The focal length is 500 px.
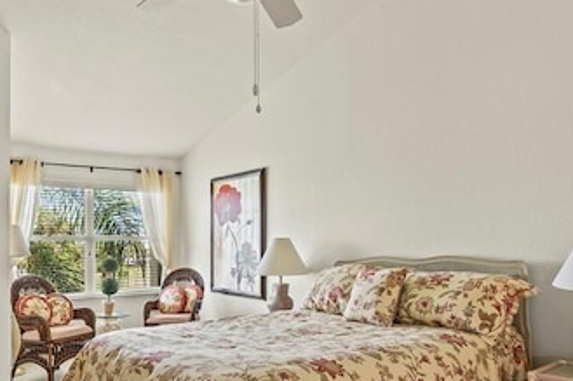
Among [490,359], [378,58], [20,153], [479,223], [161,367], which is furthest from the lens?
[20,153]

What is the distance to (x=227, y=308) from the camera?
17.2 feet

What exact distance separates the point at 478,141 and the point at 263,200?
2093mm

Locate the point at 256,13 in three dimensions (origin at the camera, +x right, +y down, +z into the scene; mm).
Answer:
(-223, -1199, 3657)

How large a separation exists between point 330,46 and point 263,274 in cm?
194

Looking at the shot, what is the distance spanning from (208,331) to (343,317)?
3.05 ft

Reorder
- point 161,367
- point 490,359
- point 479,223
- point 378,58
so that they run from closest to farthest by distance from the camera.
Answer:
1. point 161,367
2. point 490,359
3. point 479,223
4. point 378,58

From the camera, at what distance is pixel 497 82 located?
3.30 m

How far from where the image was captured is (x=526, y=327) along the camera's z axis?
292 cm

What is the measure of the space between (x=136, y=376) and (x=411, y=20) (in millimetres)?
3035

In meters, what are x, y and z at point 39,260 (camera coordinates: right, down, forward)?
(-2.73, 0.77, 5.26)

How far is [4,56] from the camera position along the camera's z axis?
11.0 feet

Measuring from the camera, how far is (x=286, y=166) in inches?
183

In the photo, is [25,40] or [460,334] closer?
[460,334]

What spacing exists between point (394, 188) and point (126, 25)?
222cm

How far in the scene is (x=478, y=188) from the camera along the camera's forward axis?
3305mm

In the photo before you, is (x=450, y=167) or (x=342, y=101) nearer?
(x=450, y=167)

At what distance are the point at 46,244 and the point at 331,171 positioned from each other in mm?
3325

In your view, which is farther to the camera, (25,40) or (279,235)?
(279,235)

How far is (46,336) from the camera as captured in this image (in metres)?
3.89

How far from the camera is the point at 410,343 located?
2311 mm

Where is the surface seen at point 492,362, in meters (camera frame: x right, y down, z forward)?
(1.02, 0.87, 2.52)

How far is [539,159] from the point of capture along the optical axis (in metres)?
3.06
